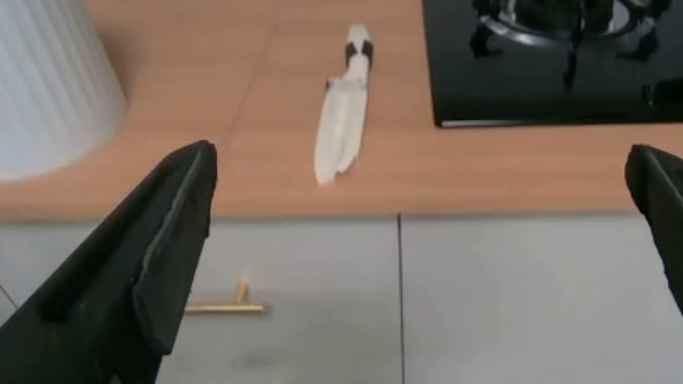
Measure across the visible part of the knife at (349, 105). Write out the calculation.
True size ≈ 4.1 cm
Edges: (325, 101), (366, 108)
Size in pixels = √((366 − 325)² + (108 − 101)²) = 42 px
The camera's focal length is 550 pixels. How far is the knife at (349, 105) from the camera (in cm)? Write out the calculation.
Distance from the camera = focal length × true size ÷ size in pixels = 550 × 4.1 ÷ 42 = 53.7 cm
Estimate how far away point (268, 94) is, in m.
0.562
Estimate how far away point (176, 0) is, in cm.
74.9
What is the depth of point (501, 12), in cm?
68.0
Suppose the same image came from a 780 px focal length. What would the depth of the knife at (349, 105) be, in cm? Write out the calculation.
Distance from the camera = focal length × true size ÷ size in pixels = 780 × 4.1 ÷ 42 = 76.1 cm
